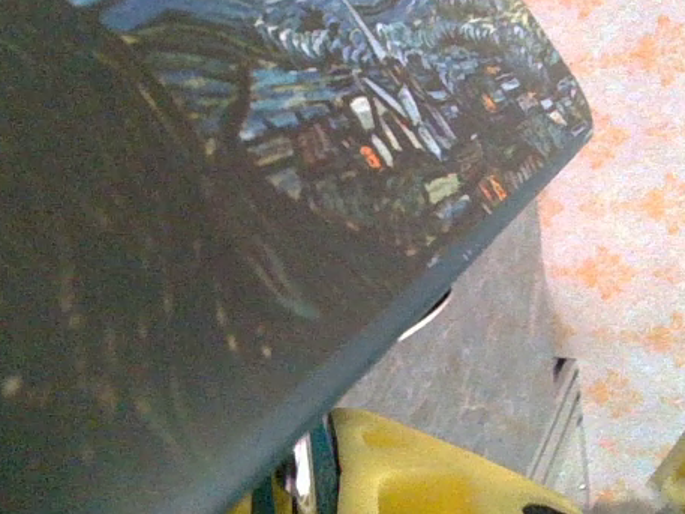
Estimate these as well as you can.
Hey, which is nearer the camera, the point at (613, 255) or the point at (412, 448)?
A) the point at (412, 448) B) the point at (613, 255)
A
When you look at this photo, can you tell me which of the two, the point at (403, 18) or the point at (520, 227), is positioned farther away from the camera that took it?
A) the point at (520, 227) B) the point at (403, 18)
A
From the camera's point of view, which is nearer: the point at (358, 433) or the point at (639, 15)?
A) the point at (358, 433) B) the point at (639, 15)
A
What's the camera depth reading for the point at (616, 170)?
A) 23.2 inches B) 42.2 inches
A
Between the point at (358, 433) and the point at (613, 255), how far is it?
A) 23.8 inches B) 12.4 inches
A
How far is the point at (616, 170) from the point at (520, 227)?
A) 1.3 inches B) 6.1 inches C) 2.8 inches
B
